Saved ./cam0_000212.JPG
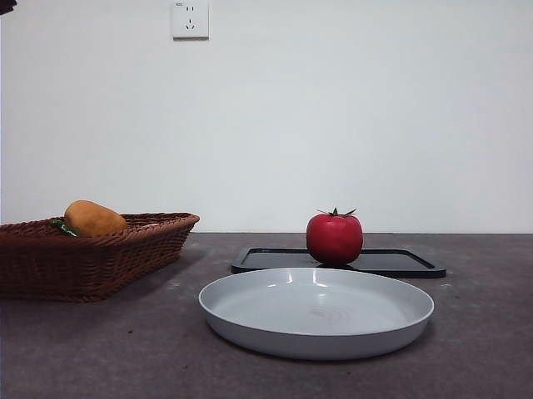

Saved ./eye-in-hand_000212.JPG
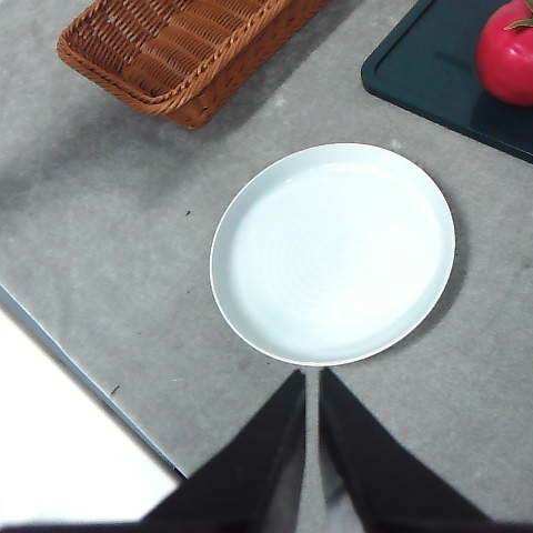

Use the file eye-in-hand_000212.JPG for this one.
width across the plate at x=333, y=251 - 18.5 cm
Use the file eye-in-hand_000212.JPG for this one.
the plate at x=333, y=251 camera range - 38.5 cm
